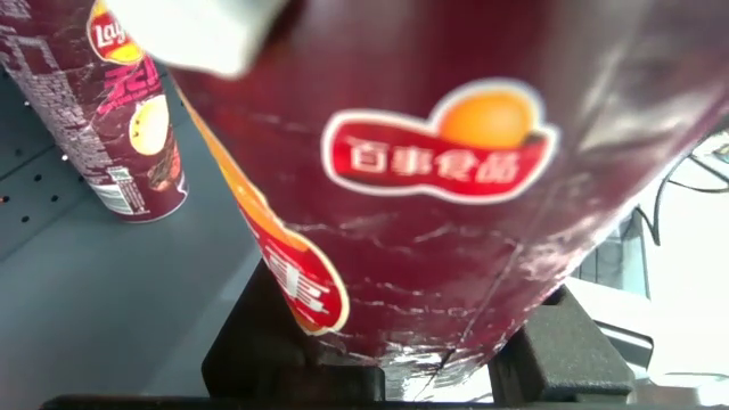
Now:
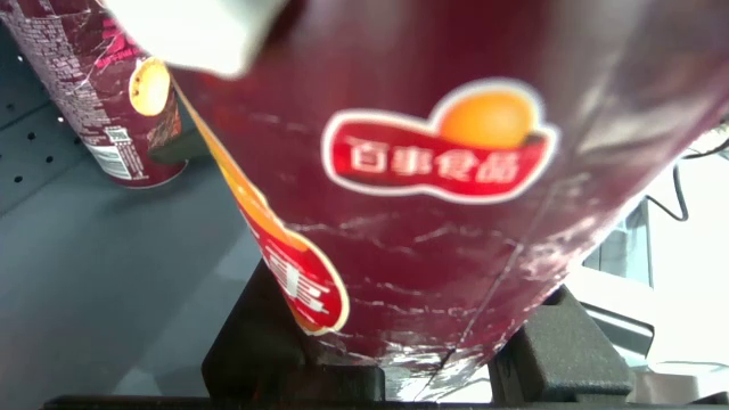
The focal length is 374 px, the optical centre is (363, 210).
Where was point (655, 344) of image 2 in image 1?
[655, 357]
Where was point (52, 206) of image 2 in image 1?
[58, 244]
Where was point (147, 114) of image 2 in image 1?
[147, 153]
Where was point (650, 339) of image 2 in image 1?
[650, 352]
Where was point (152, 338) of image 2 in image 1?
[154, 371]
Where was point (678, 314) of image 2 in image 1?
[677, 325]
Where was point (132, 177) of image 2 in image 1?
[134, 212]
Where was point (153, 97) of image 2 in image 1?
[152, 137]
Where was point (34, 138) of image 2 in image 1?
[40, 179]
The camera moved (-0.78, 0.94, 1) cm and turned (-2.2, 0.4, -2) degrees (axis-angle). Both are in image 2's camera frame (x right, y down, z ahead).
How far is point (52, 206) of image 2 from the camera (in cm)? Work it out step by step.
In image 1: (58, 244)
Lens distortion: small
With the camera's turn undone = (58, 244) rotated by (2.2, -0.4, 2) degrees = (54, 219)
Parallax in y = 219 - 206 = 13 px
Pixels from centre = 219 - 210 = 9 px
Depth = (focal length × move down - pixels from centre × move ahead) / parallax = (374 × 0.94 - 9 × 1) / 13 = (351.56 - 9) / 13 = 342.56 / 13 = 26.4 cm
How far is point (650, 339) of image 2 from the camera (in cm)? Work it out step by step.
In image 1: (650, 352)
Lens distortion: small
With the camera's turn undone = (650, 352) rotated by (2.2, -0.4, 2) degrees = (637, 345)
Parallax in x = 637 - 650 = -13 px
Pixels from centre = 637 - 363 = 274 px
Depth = (focal length × move right - pixels from centre × move ahead) / parallax = (374 × (-0.78) - 274 × 1) / (-13) = (-291.72 - 274) / (-13) = -565.72 / (-13) = 43.5 cm
